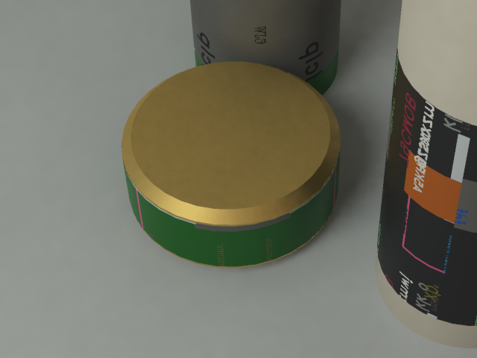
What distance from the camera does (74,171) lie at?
1.550ft

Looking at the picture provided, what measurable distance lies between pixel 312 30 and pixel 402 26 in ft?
0.43

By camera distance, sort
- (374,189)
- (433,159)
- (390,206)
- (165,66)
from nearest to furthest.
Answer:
1. (433,159)
2. (390,206)
3. (374,189)
4. (165,66)

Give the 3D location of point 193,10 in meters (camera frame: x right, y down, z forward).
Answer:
(-0.019, -0.070, 0.472)

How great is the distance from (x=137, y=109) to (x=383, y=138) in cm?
10.6

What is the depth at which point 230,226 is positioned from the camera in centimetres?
41.3

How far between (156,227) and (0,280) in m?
0.07

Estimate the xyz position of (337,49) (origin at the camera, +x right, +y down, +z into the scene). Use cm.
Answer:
(4.3, -5.6, 49.4)

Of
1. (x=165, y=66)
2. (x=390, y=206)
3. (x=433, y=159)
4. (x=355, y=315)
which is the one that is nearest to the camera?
(x=433, y=159)

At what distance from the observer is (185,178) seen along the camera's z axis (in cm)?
42.2

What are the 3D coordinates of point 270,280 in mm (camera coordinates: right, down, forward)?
(12, 39, 433)

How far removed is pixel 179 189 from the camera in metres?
0.42

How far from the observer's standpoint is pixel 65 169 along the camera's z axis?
0.47m

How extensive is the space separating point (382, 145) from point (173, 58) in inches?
4.17

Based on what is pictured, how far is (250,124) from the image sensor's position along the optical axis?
1.438 ft

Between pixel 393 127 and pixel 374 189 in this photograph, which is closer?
pixel 393 127

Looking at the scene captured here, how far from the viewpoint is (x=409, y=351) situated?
41.1 centimetres

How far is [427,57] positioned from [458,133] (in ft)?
0.09

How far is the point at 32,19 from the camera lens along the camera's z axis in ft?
1.75

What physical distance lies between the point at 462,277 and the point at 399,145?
0.174ft

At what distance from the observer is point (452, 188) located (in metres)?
0.35

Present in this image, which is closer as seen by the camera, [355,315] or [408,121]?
[408,121]

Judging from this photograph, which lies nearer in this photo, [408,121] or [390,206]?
[408,121]
